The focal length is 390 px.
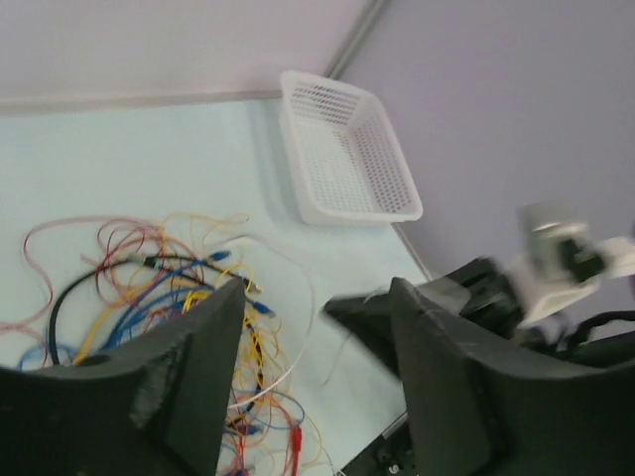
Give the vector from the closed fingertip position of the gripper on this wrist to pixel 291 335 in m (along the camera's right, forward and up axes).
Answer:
(-0.047, 0.487, -0.138)

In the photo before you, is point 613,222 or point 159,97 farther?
point 159,97

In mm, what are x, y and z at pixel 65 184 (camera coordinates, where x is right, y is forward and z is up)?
(-382, 575, 84)

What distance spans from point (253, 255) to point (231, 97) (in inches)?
14.69

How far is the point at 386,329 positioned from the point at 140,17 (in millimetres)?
600

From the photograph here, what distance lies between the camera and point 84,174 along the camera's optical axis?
0.597m

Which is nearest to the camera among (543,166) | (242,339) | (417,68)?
(242,339)

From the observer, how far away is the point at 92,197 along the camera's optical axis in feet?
1.921

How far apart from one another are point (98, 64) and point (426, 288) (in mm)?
631

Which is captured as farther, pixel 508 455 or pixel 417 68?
pixel 417 68

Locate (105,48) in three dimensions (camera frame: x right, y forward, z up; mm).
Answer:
(-336, 598, 301)

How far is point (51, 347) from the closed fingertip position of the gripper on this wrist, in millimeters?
472

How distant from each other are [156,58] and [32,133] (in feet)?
0.760

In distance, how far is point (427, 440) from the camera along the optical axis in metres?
0.096

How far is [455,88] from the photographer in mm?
759

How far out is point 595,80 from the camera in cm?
59.1

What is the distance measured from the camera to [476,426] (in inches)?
2.58

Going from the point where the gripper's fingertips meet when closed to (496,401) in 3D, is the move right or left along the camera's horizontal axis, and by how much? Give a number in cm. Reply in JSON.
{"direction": "right", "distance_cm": 2.8}

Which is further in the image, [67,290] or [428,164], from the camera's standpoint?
[428,164]

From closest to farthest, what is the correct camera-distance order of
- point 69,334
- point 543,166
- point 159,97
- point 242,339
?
point 69,334 < point 242,339 < point 543,166 < point 159,97

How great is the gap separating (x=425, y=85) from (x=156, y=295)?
0.658 metres

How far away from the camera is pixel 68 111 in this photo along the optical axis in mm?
633

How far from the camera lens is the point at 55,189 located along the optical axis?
0.564m

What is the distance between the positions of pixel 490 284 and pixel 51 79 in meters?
0.692

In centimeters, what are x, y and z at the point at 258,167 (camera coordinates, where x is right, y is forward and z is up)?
(-12.4, 77.0, 14.7)

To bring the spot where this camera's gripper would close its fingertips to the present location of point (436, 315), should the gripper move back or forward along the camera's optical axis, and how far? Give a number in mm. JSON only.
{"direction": "back", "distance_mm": 45}

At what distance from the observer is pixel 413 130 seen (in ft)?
2.816
